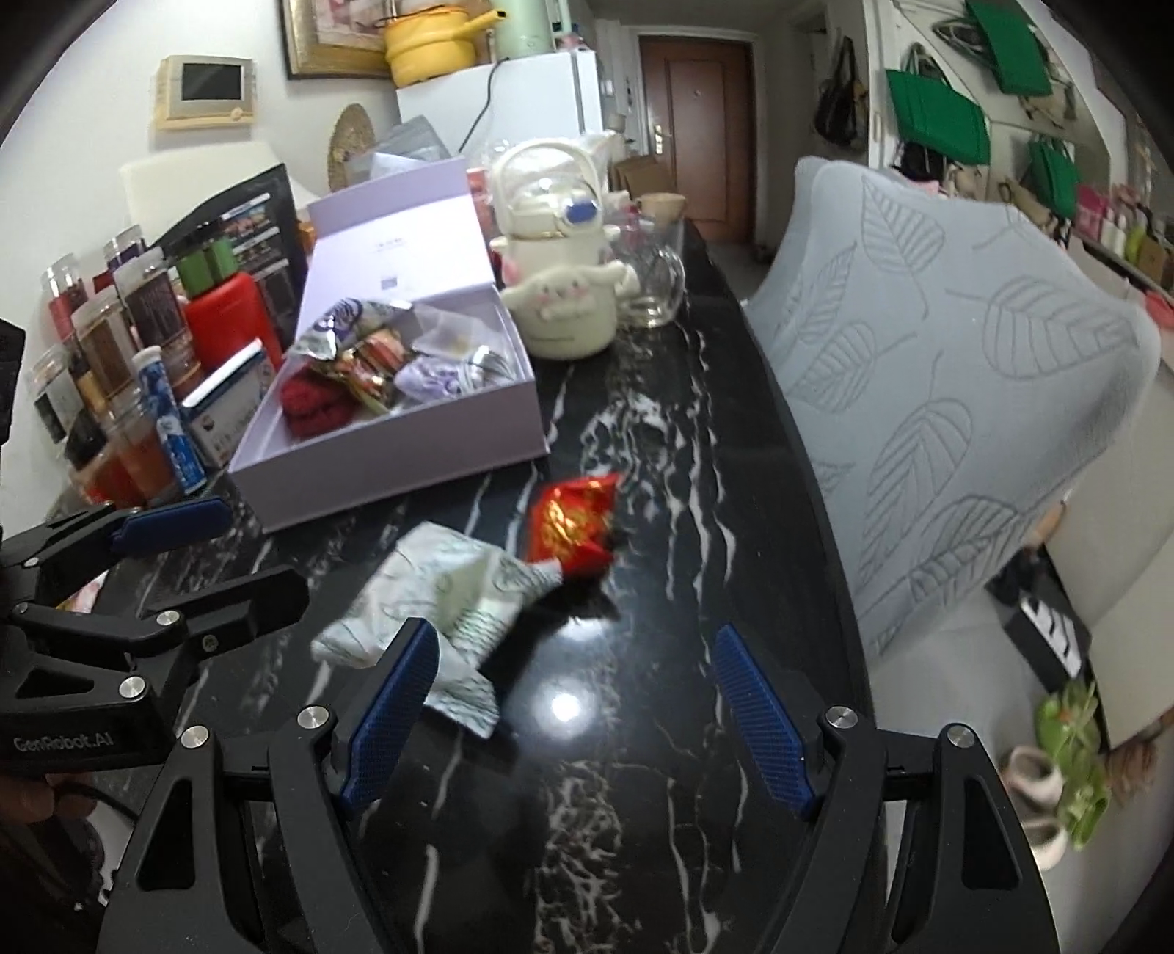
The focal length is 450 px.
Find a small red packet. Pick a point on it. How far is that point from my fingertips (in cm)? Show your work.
Where the fingertips would meet: pixel (581, 625), depth ≈ 12.9 cm
Small red packet: pixel (577, 518), depth ≈ 22.2 cm
Ahead = object depth − fingertip depth = 22.2 − 12.9 = 9.3 cm
Right of the fingertips ≈ -0.1 cm
Down from the fingertips ≈ -2.8 cm
Total distance = √(ahead² + right² + down²) = √(9.3² + (-0.1)² + (-2.8)²) = 9.7 cm
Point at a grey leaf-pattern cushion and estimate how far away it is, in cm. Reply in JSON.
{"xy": [947, 382], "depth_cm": 24.3}
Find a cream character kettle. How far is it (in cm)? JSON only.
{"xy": [558, 287], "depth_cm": 32.0}
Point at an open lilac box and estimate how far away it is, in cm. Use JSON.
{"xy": [412, 448], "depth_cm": 27.3}
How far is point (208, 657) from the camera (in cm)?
8.4
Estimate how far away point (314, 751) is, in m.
0.063
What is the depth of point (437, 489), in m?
0.291
